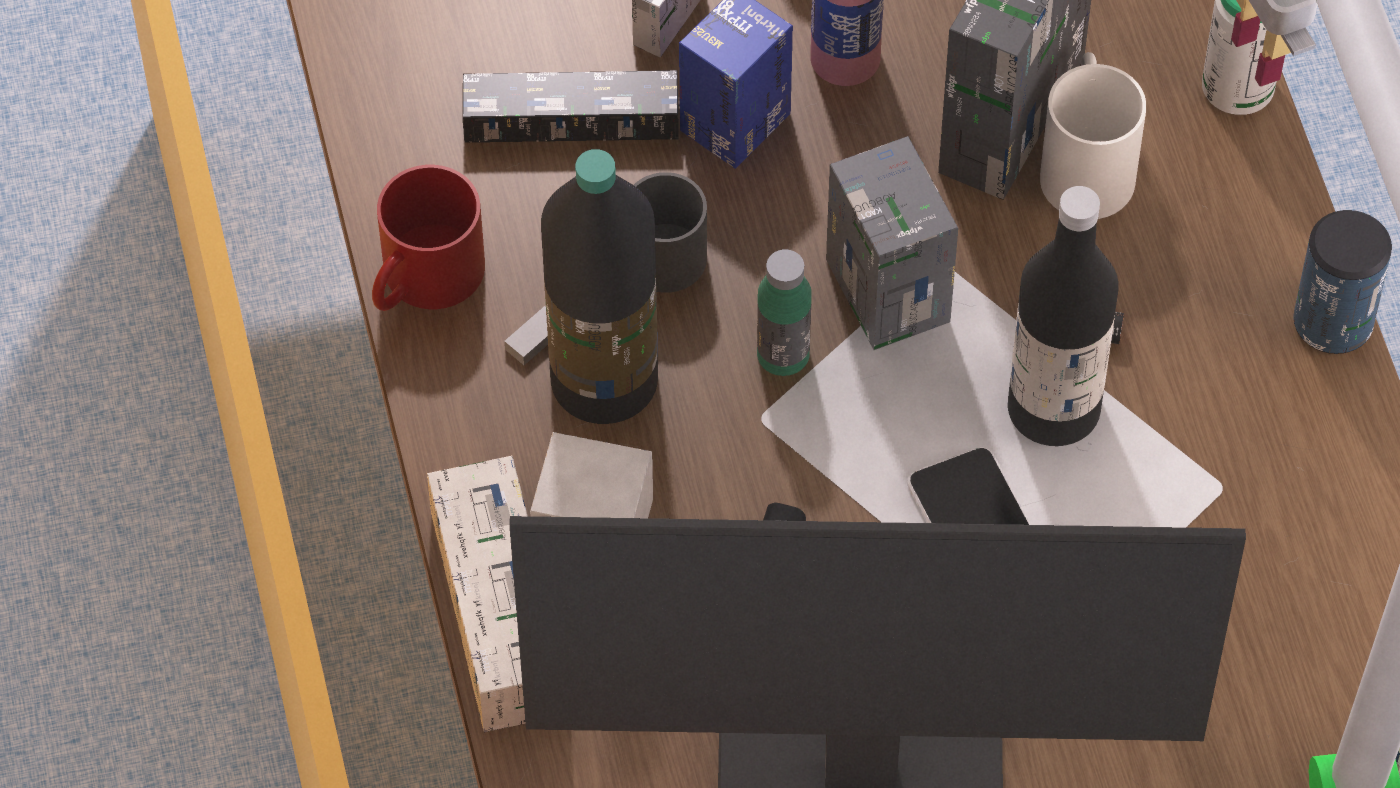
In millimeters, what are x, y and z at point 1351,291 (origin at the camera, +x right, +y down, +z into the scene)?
(521, -82, 3577)

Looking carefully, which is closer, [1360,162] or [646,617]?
[646,617]

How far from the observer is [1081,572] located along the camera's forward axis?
312.8 cm

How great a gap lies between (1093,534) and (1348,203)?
4.856 ft

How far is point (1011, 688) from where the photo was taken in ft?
10.767

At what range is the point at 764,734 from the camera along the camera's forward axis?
11.406 ft

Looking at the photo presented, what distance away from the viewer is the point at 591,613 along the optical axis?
10.483 feet

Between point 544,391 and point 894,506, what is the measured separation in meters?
0.303

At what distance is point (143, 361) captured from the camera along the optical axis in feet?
14.417

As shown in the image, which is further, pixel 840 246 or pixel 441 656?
pixel 441 656

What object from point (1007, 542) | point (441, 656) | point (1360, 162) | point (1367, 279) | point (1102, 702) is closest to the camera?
point (1007, 542)

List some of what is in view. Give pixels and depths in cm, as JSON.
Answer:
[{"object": "bottle", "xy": [1064, 329], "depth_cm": 346.5}]

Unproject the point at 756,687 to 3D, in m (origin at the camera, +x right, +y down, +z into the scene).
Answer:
(0.042, 0.216, 3.289)

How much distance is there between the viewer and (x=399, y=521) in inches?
169.33

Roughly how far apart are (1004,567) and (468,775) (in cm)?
114.7

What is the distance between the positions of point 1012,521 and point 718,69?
0.443 meters

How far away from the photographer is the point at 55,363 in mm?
4393

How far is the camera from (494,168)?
12.337ft
